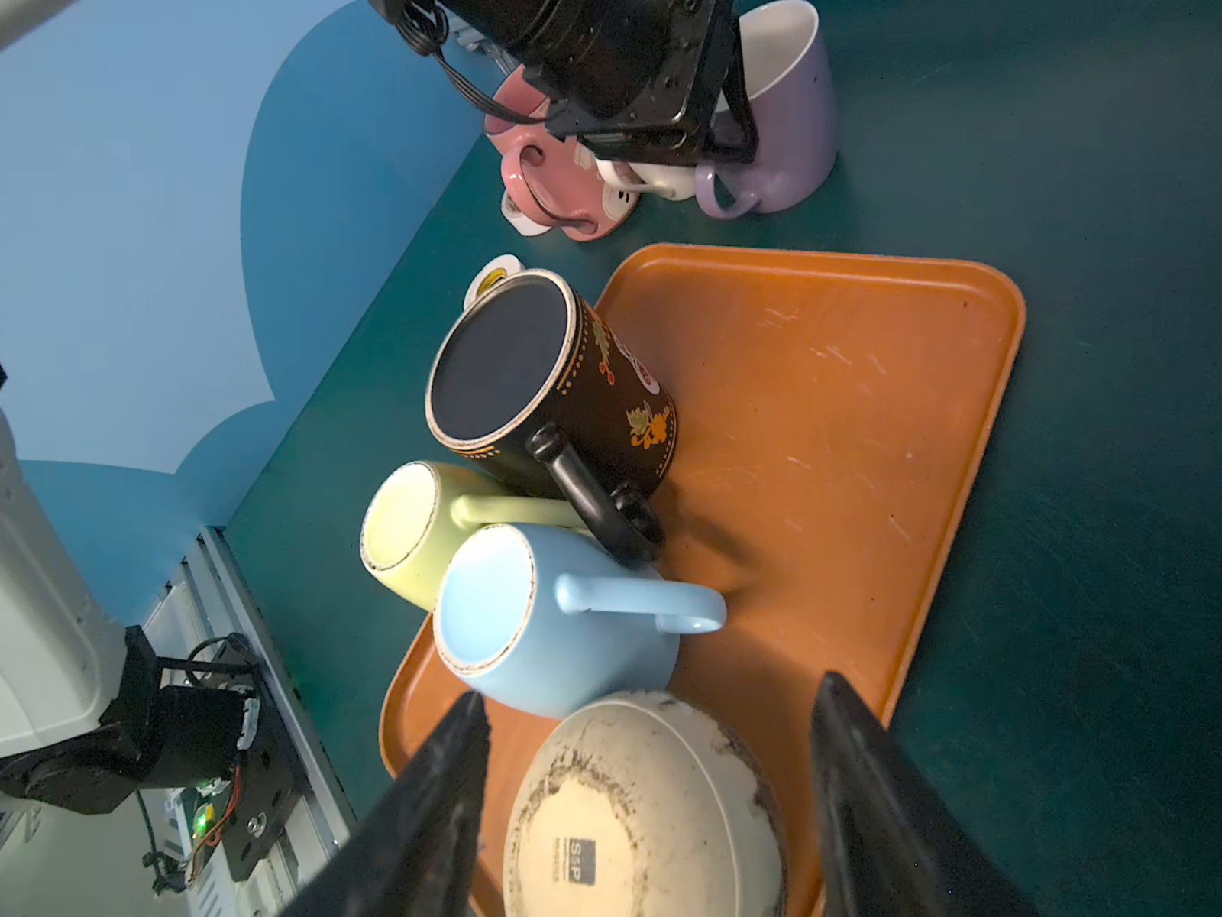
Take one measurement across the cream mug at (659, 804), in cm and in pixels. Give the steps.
Real size ≈ 9.4 cm
Edges: (514, 804), (771, 804)
Apparent size = 771 − 514 = 257 px
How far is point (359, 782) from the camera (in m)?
0.347
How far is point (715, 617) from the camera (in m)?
0.231
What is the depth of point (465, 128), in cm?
71.1
